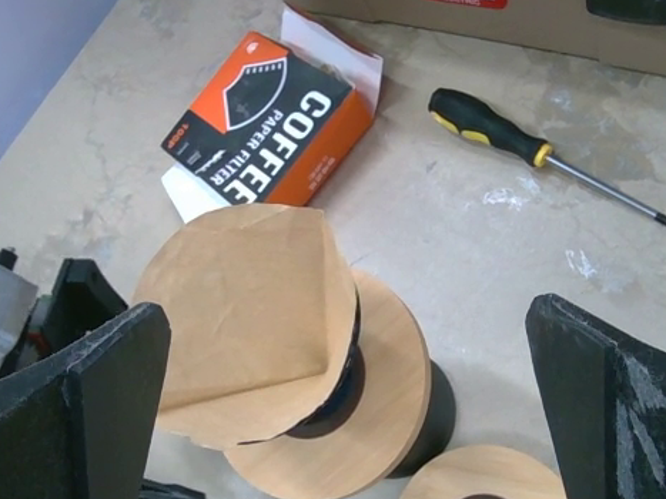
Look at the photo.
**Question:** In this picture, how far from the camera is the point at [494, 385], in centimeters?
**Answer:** 41.1

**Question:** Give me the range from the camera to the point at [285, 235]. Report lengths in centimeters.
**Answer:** 25.8

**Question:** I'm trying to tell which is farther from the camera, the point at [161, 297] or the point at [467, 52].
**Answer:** point at [467, 52]

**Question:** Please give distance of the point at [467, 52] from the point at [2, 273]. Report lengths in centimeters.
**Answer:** 39.1

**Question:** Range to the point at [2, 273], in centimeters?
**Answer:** 29.3

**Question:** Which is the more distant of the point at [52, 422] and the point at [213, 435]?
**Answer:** point at [213, 435]

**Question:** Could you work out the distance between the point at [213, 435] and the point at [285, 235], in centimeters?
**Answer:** 8.5

